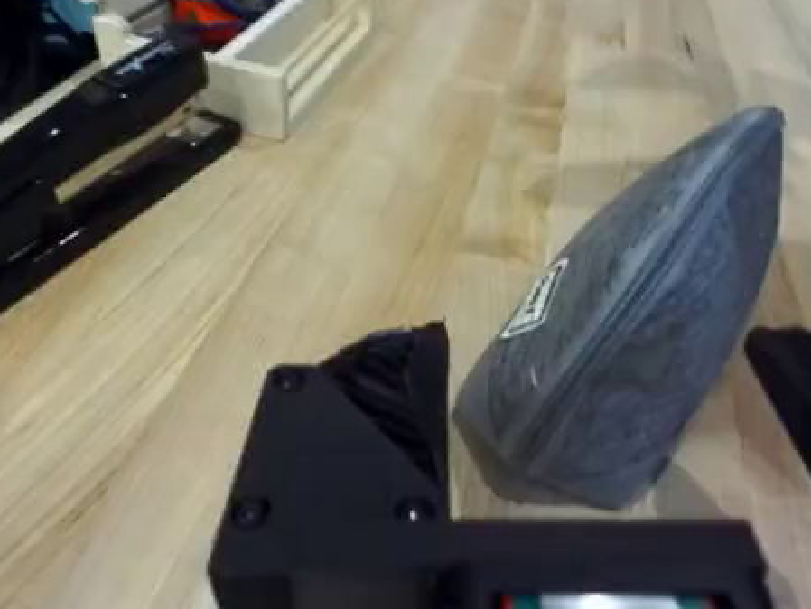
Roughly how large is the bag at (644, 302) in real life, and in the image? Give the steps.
True span ~ 19.1 cm
Endpoints: (514, 499), (773, 109)
Apparent span = sqrt((773 - 514)**2 + (499 - 109)**2) = 468 px
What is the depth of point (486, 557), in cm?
11.4
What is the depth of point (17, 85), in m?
1.85
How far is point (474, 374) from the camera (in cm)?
24.4
